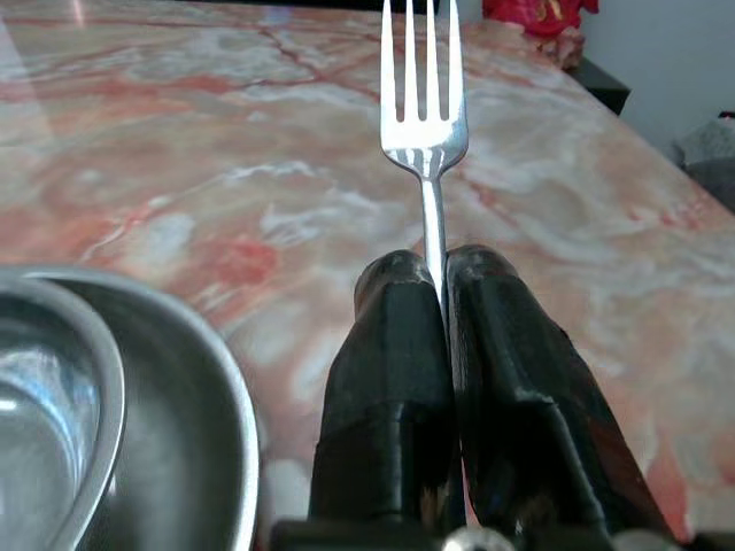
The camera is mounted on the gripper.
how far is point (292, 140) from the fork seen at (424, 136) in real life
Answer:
About 26 cm.
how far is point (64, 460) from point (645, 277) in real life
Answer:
About 29 cm.
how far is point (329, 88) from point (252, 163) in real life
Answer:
About 16 cm.
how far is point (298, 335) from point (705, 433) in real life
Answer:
About 18 cm.
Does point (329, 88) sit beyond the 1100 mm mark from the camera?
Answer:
No.
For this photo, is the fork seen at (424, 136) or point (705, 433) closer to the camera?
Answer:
The fork seen at (424, 136).
